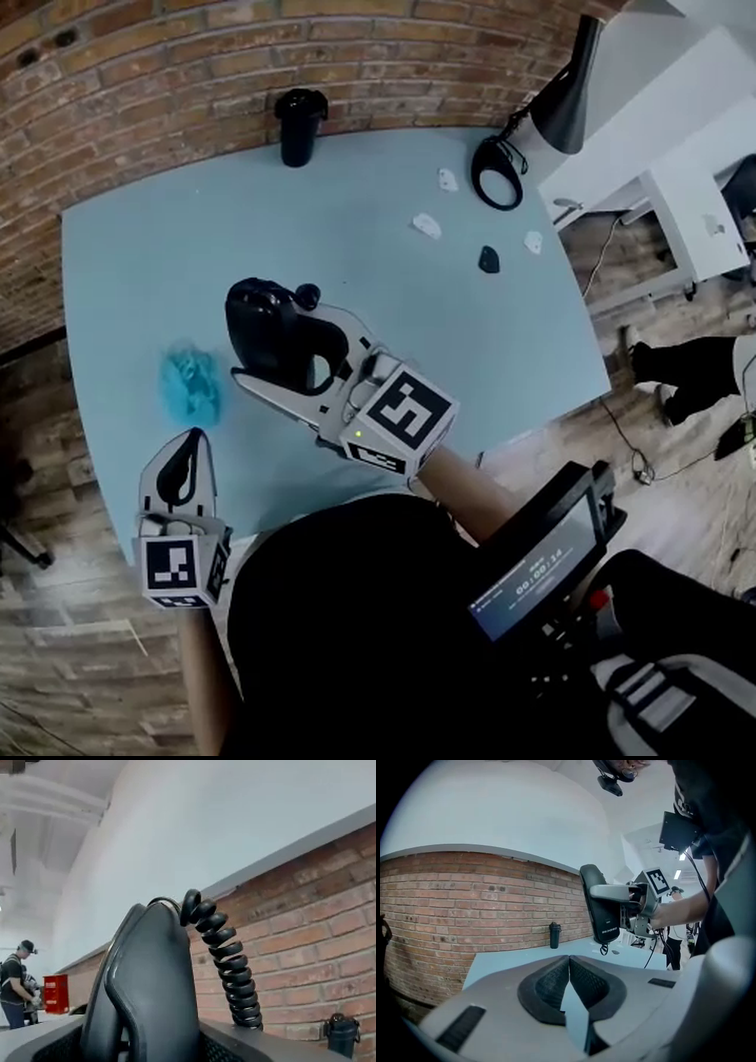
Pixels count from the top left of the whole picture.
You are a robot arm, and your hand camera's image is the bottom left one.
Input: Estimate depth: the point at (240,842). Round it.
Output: 51 centimeters
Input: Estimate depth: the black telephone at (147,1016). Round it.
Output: 7 centimeters
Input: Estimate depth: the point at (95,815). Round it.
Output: 140 centimeters
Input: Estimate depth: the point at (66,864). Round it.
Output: 209 centimeters
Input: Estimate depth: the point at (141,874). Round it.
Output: 83 centimeters
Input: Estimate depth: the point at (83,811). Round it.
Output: 130 centimeters
